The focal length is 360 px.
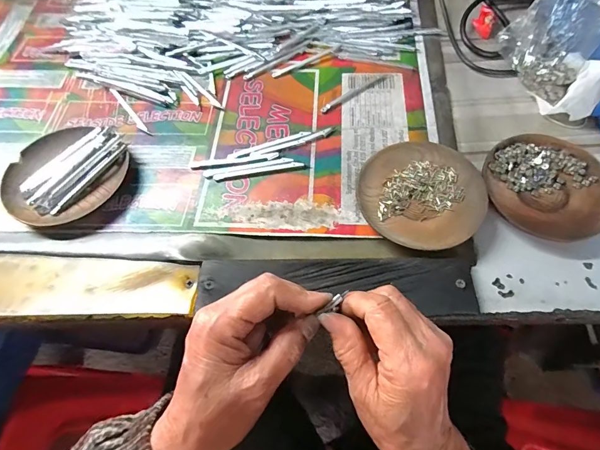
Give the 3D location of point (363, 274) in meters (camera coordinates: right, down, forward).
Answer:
(0.055, 0.042, 0.299)

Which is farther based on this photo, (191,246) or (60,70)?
(60,70)

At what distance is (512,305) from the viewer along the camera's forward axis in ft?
0.931

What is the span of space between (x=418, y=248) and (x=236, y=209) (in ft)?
0.558

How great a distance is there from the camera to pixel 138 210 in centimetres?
35.3

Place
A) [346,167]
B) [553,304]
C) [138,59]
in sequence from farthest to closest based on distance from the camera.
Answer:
[138,59]
[346,167]
[553,304]

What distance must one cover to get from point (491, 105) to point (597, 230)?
173 millimetres

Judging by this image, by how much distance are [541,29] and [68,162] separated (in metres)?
0.516

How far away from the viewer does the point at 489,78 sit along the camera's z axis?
40.3 cm

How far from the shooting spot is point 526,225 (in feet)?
1.015

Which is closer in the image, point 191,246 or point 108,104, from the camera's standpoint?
point 191,246

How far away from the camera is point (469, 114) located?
0.381 metres

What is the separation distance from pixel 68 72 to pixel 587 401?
1.101 m

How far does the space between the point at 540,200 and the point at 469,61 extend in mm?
205

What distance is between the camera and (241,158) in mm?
373

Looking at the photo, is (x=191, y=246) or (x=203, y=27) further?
(x=203, y=27)

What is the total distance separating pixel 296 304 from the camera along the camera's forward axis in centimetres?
22.2

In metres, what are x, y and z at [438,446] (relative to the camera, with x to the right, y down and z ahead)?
(0.084, 0.134, 0.210)

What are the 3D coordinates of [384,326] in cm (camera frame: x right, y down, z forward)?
(5.0, 5.9, 20.4)

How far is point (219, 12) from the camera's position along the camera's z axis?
0.452 meters

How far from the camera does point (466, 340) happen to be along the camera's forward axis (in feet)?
1.402

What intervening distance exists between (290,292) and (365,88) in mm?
286

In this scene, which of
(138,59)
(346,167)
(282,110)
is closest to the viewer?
(346,167)
